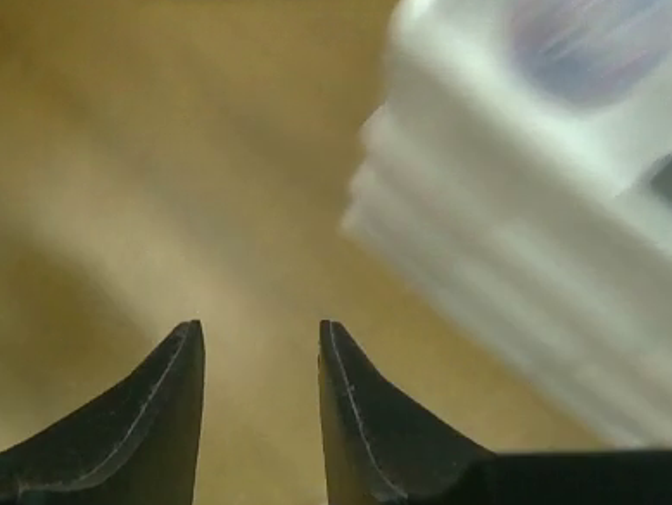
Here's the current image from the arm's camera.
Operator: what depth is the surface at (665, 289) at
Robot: It's 9.5 inches away.
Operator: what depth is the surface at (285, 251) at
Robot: It's 17.5 inches away.
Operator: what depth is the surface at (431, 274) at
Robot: It's 16.0 inches away.
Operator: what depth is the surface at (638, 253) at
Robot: It's 9.3 inches away.
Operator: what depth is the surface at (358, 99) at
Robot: It's 18.8 inches away.
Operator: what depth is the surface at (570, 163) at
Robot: It's 9.1 inches away.
